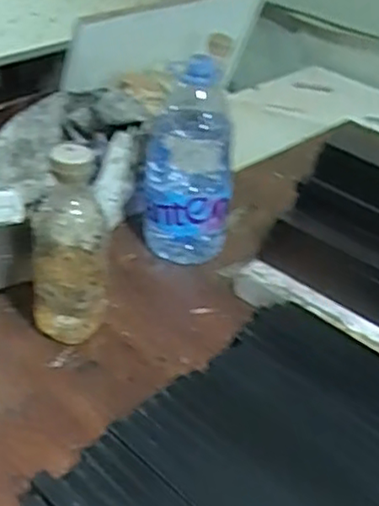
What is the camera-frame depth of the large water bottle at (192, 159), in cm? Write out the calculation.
Opposite edges: (192, 55), (192, 264)
Real size parallel to the image plane ≈ 24.8 cm
Apparent size = 264 - 55 = 209 px
Focal length ≈ 660 px
Distance = focal length · real size / apparent size = 660 · 24.8 / 209 = 78.3 cm
